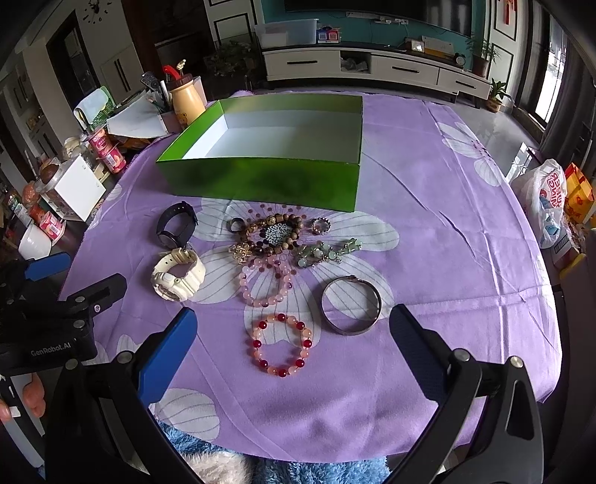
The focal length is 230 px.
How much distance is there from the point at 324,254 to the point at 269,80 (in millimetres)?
1911

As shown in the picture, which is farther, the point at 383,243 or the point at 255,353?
the point at 383,243

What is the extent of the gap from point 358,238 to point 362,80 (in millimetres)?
1865

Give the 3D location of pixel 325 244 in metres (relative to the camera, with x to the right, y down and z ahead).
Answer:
(0.033, 0.003, 0.248)

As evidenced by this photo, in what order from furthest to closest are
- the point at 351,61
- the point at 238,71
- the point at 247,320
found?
the point at 238,71
the point at 351,61
the point at 247,320

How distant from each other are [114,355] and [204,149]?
0.364 meters

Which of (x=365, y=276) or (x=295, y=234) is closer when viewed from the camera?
(x=365, y=276)

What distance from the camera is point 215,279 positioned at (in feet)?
0.795

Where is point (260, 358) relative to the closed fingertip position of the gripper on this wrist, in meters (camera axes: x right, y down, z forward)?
(-0.033, 0.071, 0.062)

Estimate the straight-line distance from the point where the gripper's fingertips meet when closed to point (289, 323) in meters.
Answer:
0.086

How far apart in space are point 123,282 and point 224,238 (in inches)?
5.93

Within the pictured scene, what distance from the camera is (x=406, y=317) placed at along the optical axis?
89mm

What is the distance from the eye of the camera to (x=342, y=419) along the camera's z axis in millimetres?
150

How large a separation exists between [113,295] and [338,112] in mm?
403

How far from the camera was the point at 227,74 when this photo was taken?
1518 mm

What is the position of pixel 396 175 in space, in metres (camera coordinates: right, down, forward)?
(0.149, -0.097, 0.302)

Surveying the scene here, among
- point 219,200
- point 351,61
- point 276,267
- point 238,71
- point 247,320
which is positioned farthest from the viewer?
point 238,71

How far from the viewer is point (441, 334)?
0.588ft

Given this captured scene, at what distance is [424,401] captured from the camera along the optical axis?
146mm

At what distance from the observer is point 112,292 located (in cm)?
11.7

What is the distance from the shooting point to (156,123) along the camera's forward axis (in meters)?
0.419

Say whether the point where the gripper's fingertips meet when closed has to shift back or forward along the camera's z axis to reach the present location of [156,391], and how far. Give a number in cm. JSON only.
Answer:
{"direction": "back", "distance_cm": 6.8}

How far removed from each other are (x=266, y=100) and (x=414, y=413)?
19.40 inches

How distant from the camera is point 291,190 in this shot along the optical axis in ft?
0.864

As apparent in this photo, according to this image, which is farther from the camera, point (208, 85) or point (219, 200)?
point (208, 85)

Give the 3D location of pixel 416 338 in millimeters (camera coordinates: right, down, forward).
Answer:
(49, 39, 77)

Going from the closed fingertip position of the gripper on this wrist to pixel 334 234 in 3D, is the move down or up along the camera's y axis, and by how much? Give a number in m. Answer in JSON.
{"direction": "up", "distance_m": 0.045}
